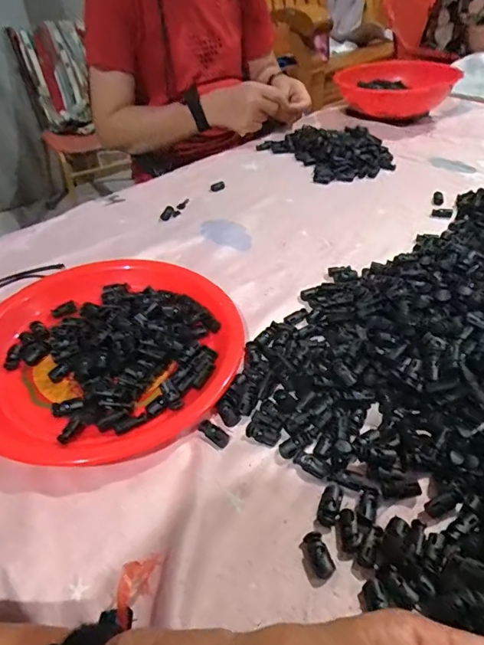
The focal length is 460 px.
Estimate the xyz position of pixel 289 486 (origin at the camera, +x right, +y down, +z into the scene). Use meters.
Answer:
(0.037, 0.125, 0.348)

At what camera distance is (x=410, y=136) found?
0.850m

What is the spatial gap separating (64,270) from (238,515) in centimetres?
35.3

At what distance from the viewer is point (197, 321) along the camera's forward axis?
0.456m

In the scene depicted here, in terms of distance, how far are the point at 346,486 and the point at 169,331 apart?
0.209 meters

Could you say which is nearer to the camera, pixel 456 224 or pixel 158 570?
pixel 158 570

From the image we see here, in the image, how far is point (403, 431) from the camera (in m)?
0.366

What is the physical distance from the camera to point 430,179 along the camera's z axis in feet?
2.322

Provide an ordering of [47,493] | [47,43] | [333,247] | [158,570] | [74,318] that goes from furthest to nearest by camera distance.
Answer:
[47,43] → [333,247] → [74,318] → [47,493] → [158,570]

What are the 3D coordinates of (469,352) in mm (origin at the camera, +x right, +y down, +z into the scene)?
(186, 25, 372)

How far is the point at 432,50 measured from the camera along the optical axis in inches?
55.01

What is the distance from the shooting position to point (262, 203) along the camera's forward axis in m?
0.673

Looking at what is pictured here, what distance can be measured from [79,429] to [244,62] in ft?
3.143

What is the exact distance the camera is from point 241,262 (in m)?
0.562

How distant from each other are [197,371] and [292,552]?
0.564 feet

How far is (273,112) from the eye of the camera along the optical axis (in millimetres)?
835

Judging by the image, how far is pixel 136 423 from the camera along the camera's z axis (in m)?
0.383

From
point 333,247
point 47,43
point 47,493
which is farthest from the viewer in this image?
point 47,43

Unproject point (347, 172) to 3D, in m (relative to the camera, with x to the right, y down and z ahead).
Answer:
(0.169, -0.241, 0.732)

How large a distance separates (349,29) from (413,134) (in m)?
1.608

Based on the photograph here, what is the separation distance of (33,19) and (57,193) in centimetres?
56.3

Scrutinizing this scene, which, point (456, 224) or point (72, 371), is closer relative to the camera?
point (72, 371)

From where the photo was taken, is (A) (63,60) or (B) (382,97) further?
(A) (63,60)
